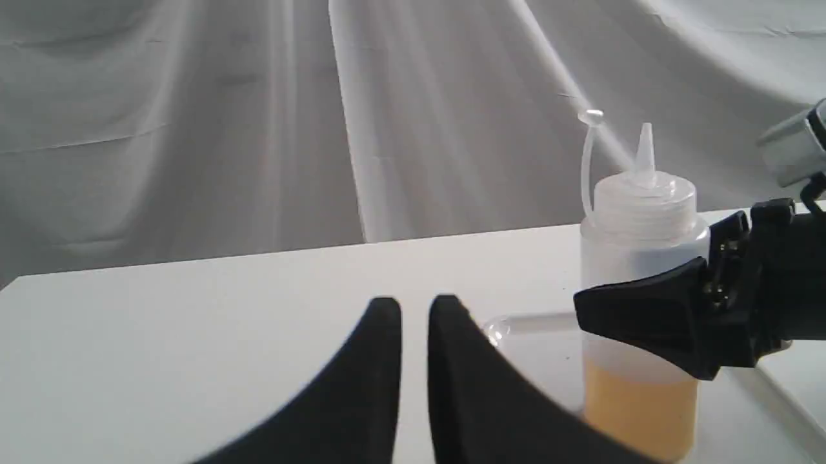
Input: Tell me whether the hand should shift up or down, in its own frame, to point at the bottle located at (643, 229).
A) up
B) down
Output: B)
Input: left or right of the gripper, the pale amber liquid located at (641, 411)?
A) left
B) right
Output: B)
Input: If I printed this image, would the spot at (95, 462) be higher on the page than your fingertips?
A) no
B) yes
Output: A)
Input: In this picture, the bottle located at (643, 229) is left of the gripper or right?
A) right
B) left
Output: A)
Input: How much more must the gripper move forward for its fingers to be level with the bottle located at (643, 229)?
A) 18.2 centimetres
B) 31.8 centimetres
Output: A)
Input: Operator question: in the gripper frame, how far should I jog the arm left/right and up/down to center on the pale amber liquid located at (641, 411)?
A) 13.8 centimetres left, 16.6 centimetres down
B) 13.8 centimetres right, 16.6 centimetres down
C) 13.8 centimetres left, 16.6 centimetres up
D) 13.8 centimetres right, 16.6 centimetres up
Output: B)
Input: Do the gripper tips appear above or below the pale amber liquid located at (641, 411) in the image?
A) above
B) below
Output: A)
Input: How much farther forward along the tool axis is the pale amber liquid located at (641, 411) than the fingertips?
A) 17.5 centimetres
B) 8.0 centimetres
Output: A)
